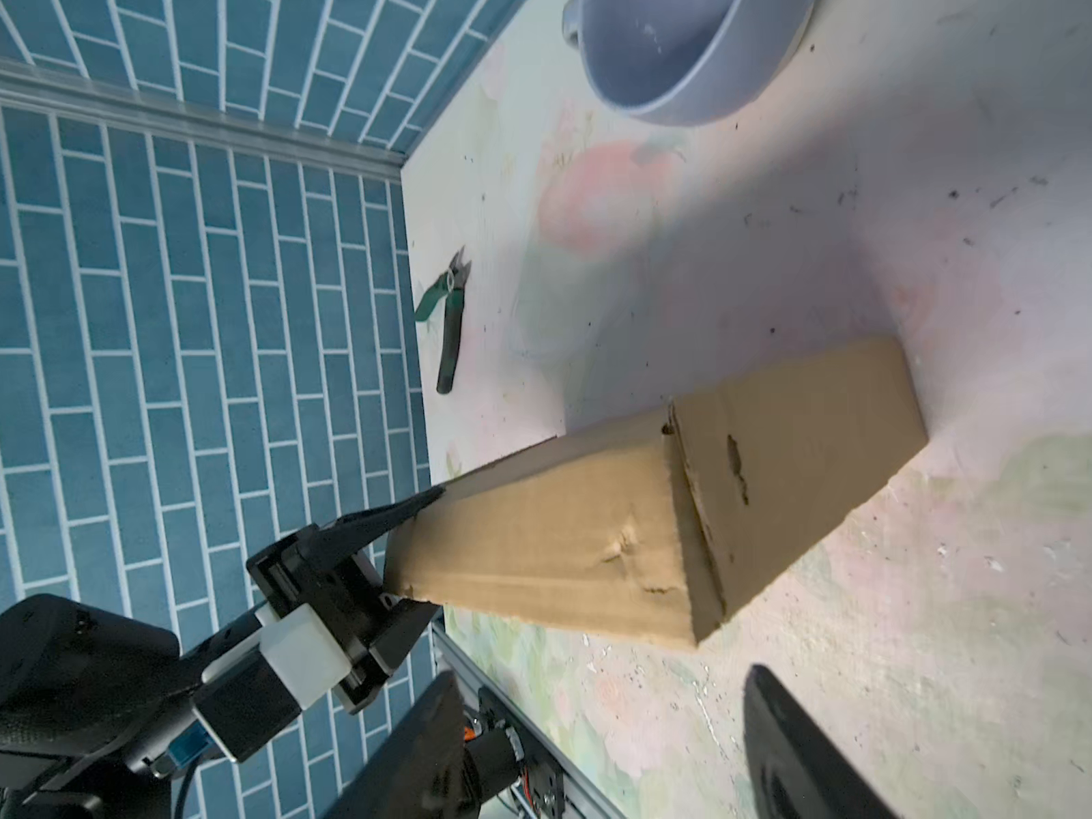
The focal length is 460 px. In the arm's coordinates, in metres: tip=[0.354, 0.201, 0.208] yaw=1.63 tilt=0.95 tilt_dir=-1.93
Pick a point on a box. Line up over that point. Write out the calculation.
Box: pixel (628, 530)
Going straight down, the gripper lands at: (669, 647)
Offset right in the image: about -0.017 m
Offset up in the image: about 0.022 m
Image right, in the arm's axes = (cos(yaw), sin(yaw)) = (cos(1.63), sin(1.63)) = (-0.059, 0.998)
Image up, in the arm's axes = (-sin(yaw), cos(yaw)) = (-0.998, -0.059)
Move = offset right * image right + offset up * image up = -0.017 * (-0.059, 0.998) + 0.022 * (-0.998, -0.059) = (-0.021, -0.018) m
Target = tip + move = (0.354, 0.201) + (-0.021, -0.018) = (0.333, 0.183) m
Length of the move = sqrt((-0.021)^2 + (-0.018)^2) = 0.028 m
Lined up before the move (within 0.02 m)? 0.028 >= 0.02, so no
